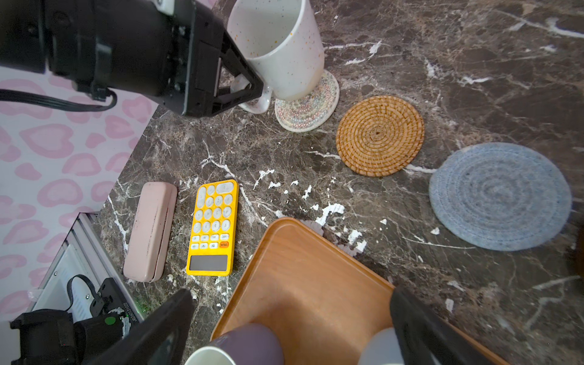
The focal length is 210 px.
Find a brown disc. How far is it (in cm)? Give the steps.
Location: (380, 132)
Edges: (351, 107), (407, 164)
Apparent span = √((407 - 351)² + (164 - 107)²) = 80 px
Physical span ≈ 10.4 cm
Depth = focal length · physical span / apparent span = 210 · 10.4 / 80 = 27.3 cm
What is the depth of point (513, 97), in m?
0.226
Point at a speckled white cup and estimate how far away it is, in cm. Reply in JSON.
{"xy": [272, 29], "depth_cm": 25.5}
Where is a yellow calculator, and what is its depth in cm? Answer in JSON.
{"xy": [210, 260], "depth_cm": 31.3}
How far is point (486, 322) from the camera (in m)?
0.195
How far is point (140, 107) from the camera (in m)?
0.527
